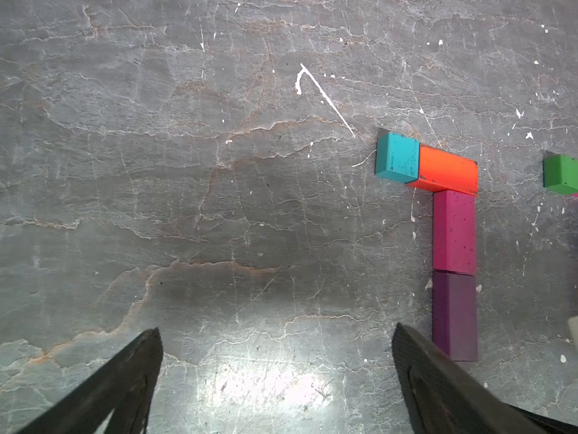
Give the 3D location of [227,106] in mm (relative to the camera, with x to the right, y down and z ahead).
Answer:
(-45, -75, 170)

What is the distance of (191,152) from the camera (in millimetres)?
160

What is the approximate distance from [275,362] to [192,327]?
0.06 m

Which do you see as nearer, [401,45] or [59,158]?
[59,158]

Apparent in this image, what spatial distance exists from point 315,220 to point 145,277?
118 mm

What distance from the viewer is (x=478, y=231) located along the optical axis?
229 mm

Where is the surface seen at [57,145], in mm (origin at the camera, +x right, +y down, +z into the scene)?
(-139, -40, 137)

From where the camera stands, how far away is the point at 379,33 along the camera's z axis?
218 mm

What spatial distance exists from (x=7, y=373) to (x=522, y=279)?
1.251 ft

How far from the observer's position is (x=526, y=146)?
0.858ft

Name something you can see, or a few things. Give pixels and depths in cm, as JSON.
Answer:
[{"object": "red block", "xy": [448, 170], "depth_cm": 20.5}, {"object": "magenta block", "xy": [453, 231], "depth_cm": 20.1}, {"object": "teal block", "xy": [397, 157], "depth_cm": 19.2}, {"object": "purple block", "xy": [453, 312], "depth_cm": 19.3}]

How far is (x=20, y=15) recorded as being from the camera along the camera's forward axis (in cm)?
13.7

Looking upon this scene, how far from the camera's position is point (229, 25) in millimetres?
177

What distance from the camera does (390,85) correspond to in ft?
0.71

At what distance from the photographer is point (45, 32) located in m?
0.14

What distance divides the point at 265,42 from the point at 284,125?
2.54 inches

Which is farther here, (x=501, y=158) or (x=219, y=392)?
(x=501, y=158)

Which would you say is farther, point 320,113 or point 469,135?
point 469,135
